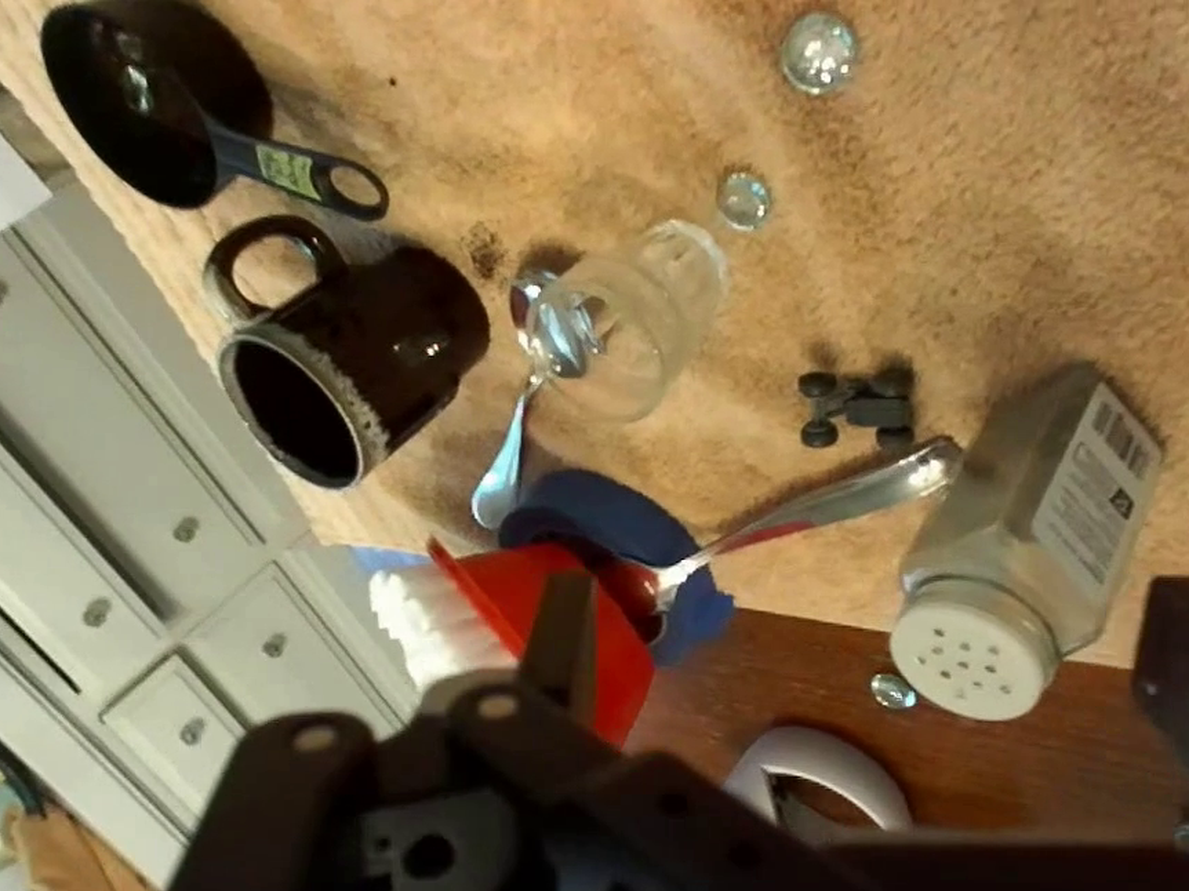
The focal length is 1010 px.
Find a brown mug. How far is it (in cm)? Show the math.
Pixel: (375, 351)
Edge pixels: (246, 223), (421, 429)
Size in pixels = √((421 − 246)² + (429 − 223)²) = 270 px
Physical size ≈ 10.2 cm
Depth = focal length × physical size ÷ size in pixels = 1010 × 10.2 ÷ 270 = 38.2 cm
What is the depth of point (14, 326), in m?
1.965
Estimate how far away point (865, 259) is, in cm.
31.6
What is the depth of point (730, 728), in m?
0.556
